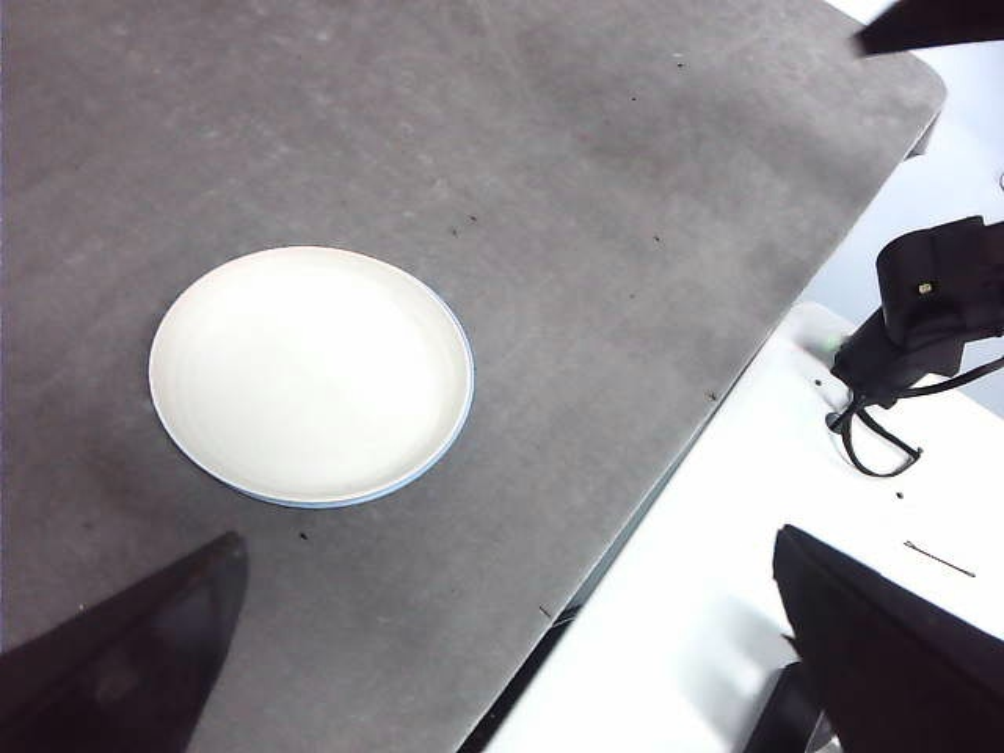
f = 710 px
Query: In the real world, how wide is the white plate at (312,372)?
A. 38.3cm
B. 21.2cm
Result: B
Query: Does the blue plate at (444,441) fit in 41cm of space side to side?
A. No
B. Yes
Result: B
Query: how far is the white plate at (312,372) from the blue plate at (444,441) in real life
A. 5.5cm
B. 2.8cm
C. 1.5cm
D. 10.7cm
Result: D
